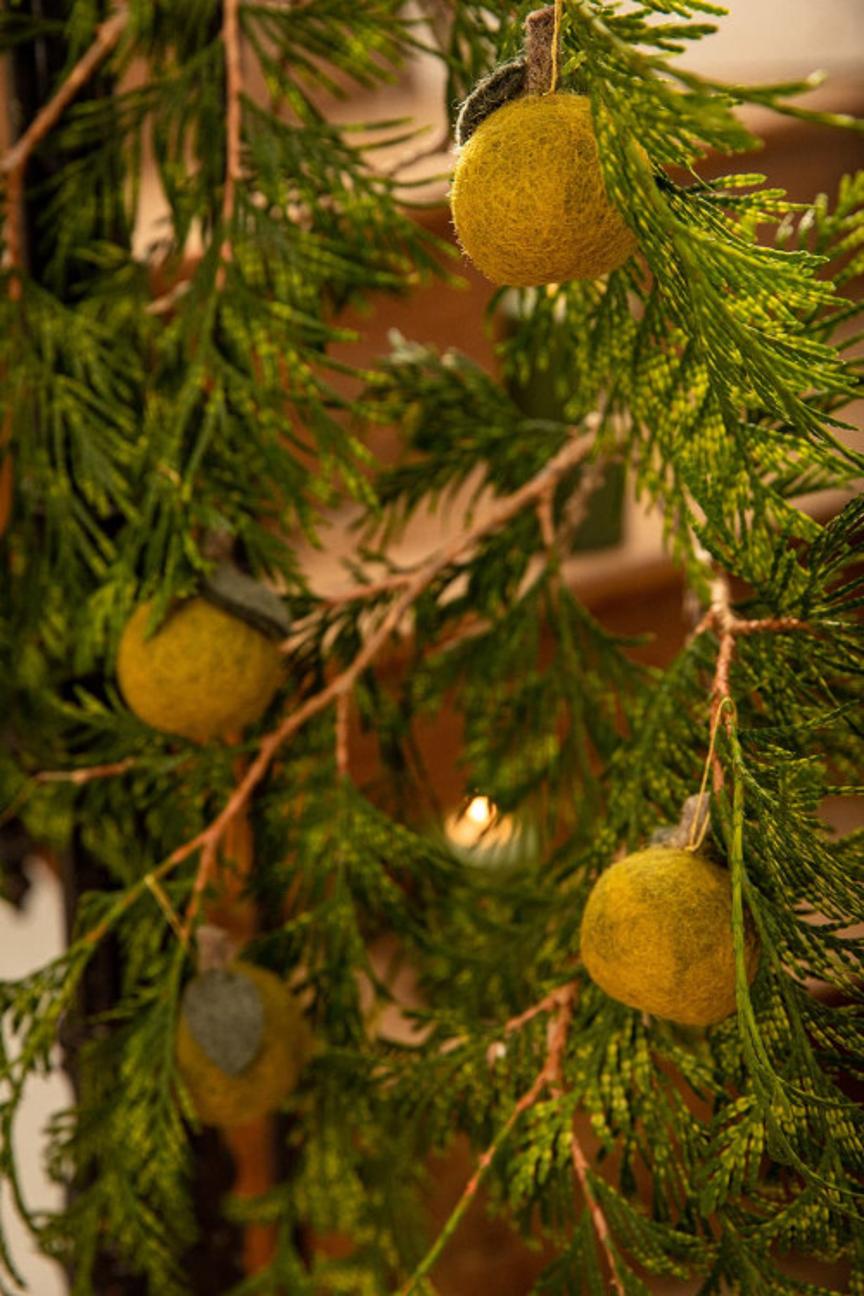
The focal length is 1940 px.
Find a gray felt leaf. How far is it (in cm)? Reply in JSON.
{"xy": [225, 1018], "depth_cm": 67.0}
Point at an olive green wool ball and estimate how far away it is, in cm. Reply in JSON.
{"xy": [536, 196], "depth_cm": 45.7}
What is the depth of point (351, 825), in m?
0.726
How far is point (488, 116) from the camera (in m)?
0.475
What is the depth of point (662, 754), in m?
0.600
